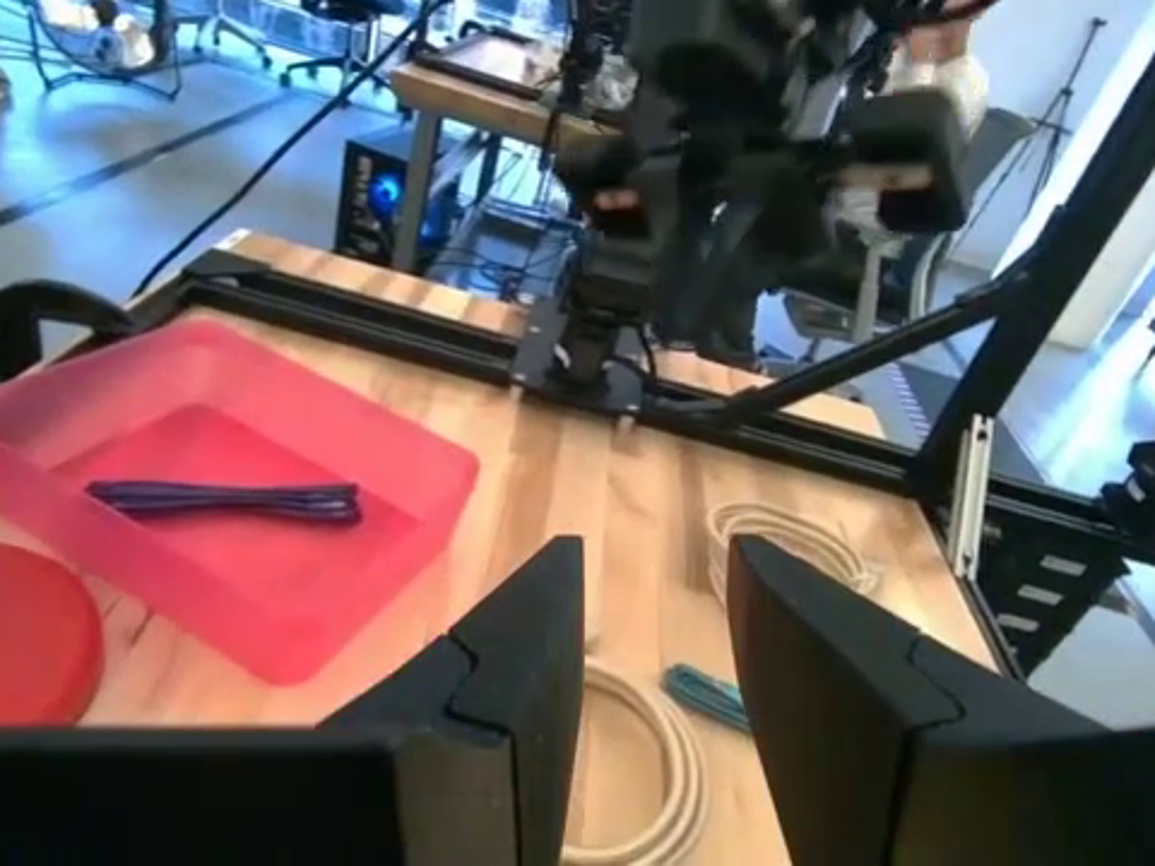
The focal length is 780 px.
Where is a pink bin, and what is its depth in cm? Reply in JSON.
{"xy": [181, 407], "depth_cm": 58.6}
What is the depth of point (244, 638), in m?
0.41
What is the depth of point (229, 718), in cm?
39.7
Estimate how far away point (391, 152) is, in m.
2.47
